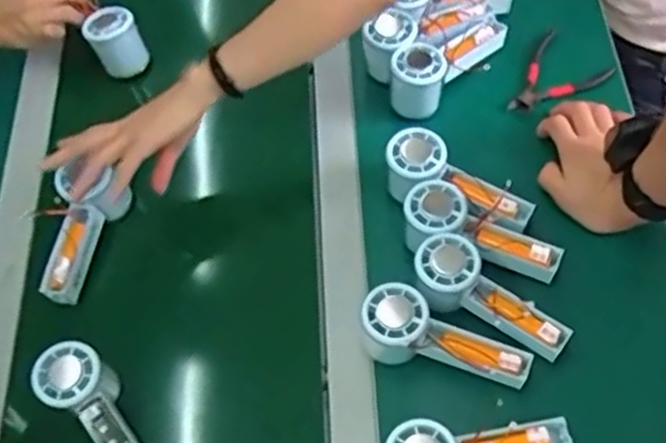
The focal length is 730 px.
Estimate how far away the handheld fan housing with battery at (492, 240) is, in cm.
68.6
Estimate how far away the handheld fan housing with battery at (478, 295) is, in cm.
65.3
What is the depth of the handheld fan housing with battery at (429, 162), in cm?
71.4
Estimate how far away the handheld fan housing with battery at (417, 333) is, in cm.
64.1
